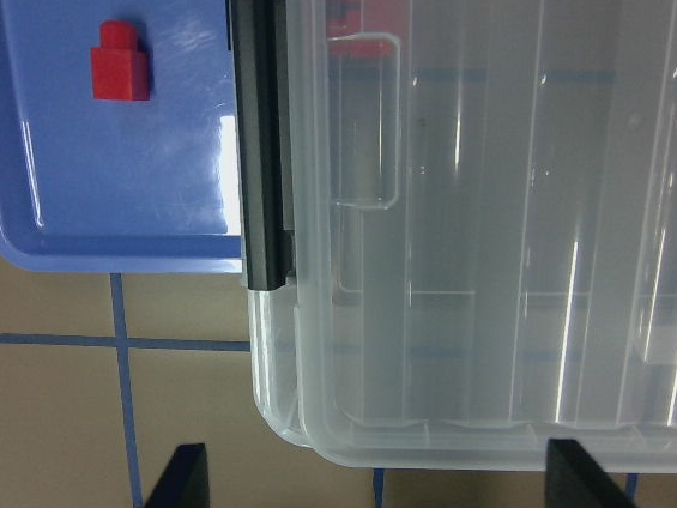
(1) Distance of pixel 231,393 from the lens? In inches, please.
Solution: 21.7 inches or so.
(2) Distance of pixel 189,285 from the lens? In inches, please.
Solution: 20.2 inches or so.
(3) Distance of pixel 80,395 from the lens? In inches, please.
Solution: 22.0 inches or so.
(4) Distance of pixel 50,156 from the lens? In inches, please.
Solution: 18.8 inches or so.
